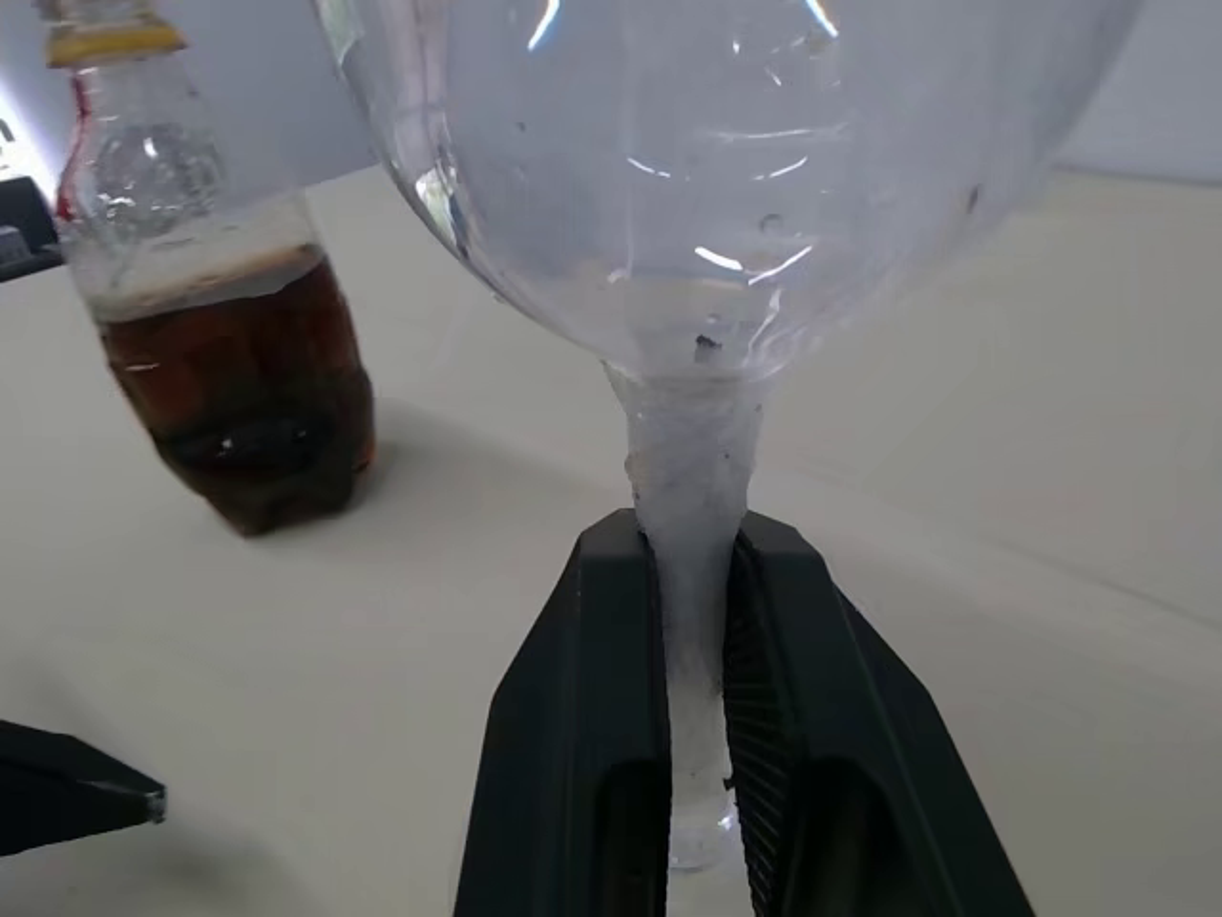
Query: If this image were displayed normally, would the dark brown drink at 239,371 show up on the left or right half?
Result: left
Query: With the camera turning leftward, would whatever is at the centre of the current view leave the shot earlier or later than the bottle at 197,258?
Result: earlier
